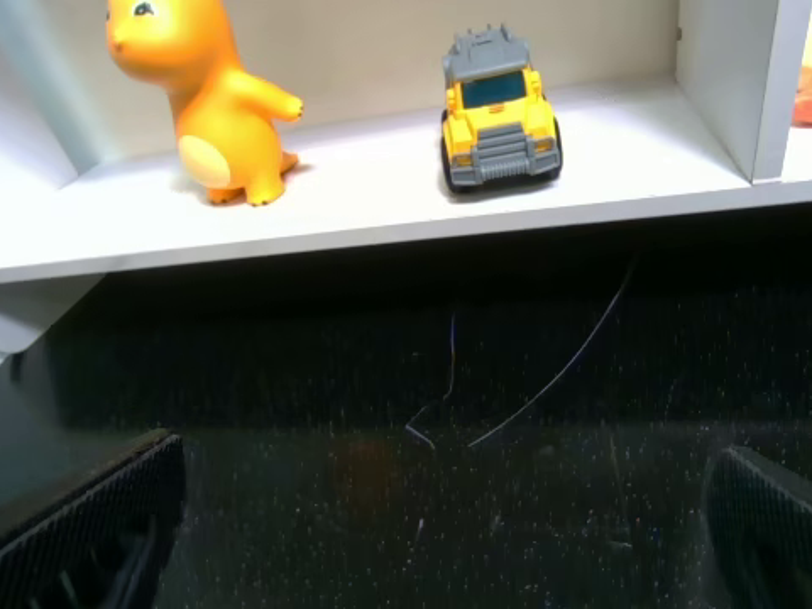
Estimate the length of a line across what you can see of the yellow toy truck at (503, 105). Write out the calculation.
Physical size ~ 5.2 cm
Edge pixels: (444, 114), (544, 100)
Apparent size = sqrt((544 - 444)**2 + (114 - 100)**2) = 101 px
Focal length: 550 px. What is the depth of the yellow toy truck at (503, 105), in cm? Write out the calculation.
Distance from the camera = focal length * physical size / apparent size = 550 * 5.2 / 101 = 28.3 cm
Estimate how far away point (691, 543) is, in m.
0.219
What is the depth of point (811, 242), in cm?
35.5
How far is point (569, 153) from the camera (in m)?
0.327
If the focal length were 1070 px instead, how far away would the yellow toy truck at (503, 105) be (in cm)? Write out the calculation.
Distance from the camera = focal length * physical size / apparent size = 1070 * 5.2 / 101 = 55.1 cm
